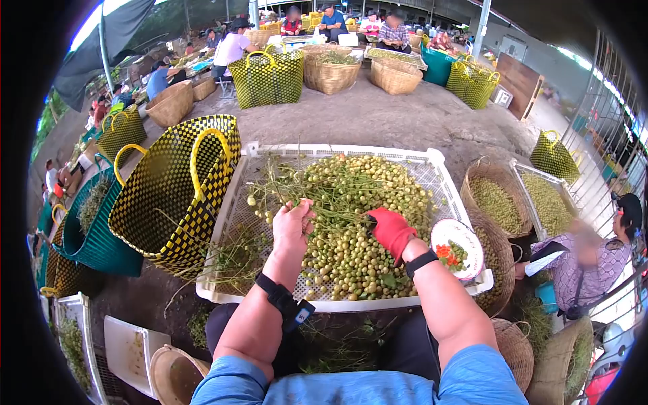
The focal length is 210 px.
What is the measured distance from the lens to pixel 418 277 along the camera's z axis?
0.36 metres

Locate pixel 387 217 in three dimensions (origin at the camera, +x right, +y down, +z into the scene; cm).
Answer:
(8.8, 1.4, 43.3)

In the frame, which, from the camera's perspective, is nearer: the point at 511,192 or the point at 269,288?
the point at 269,288

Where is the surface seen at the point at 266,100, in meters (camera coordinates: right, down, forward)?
(-0.729, -1.025, 1.630)

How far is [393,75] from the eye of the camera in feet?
5.70

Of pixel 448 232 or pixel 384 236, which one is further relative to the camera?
pixel 448 232

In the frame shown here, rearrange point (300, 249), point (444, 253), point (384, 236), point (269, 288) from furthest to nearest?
point (444, 253)
point (384, 236)
point (300, 249)
point (269, 288)

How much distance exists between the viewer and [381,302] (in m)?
0.46

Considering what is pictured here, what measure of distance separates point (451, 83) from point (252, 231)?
2.79 metres

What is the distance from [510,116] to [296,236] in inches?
131.11

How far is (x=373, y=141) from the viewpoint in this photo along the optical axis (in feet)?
4.69

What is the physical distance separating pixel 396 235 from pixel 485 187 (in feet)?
3.29

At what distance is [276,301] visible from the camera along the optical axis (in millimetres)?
293

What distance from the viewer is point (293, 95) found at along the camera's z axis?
1623 mm

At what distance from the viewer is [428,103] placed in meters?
2.02

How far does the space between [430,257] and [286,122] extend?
153.5 centimetres

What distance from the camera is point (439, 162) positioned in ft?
2.55

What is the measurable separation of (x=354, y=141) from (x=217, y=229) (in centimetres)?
110.2

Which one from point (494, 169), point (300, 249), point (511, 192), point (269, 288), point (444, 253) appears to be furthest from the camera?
point (494, 169)

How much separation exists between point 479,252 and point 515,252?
1.274 feet

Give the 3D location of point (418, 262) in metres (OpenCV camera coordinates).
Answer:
(0.139, 0.098, 0.372)

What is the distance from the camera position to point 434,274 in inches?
13.31

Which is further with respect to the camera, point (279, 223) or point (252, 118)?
point (252, 118)
